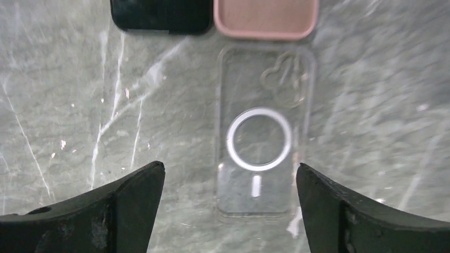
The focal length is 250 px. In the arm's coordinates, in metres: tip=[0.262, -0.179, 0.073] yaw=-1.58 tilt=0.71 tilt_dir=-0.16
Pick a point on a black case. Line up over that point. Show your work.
Black case: pixel (161, 14)
Where the gripper would land: (223, 144)
Error right in the picture ≈ -0.045 m
Error up in the picture ≈ 0.098 m
Picture right, in the arm's axes = (cos(yaw), sin(yaw)) = (cos(-1.58), sin(-1.58)) = (-0.009, -1.000)
Picture up, in the arm's axes = (-sin(yaw), cos(yaw)) = (1.000, -0.009)
Move = error right × picture right + error up × picture up = -0.045 × (-0.009, -1.000) + 0.098 × (1.000, -0.009) = (0.098, 0.044) m
New position = tip + move = (0.262, -0.179) + (0.098, 0.044) = (0.360, -0.135) m
Distance to move = √(0.098² + 0.044²) = 0.107 m
Lined up before moving (within 0.02 m)? 0.107 ≥ 0.02, so no
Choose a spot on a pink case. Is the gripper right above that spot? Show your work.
Pink case: pixel (265, 17)
Where the gripper would land: (223, 144)
Error right in the picture ≈ 0.031 m
Error up in the picture ≈ 0.099 m
Picture right, in the arm's axes = (cos(yaw), sin(yaw)) = (cos(-1.58), sin(-1.58)) = (-0.009, -1.000)
Picture up, in the arm's axes = (-sin(yaw), cos(yaw)) = (1.000, -0.009)
Move = error right × picture right + error up × picture up = 0.031 × (-0.009, -1.000) + 0.099 × (1.000, -0.009) = (0.099, -0.032) m
New position = tip + move = (0.262, -0.179) + (0.099, -0.032) = (0.361, -0.211) m
Distance to move = √(0.099² + (-0.032)²) = 0.104 m
Lined up (within 0.02 m)? 0.104 ≥ 0.02, so no
